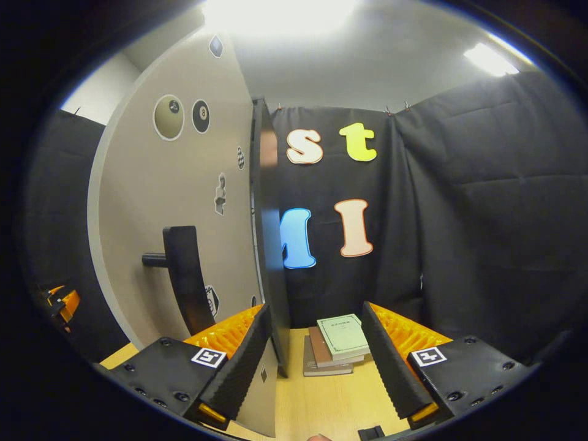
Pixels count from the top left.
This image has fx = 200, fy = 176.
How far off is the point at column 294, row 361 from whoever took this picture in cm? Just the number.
53.7

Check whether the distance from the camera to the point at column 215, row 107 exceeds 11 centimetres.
yes

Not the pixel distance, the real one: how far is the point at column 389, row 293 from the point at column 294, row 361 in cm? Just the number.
58.4

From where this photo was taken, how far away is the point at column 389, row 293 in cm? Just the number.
82.4

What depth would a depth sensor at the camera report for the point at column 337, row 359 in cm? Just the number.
47.2

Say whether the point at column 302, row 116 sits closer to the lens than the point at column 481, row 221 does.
no

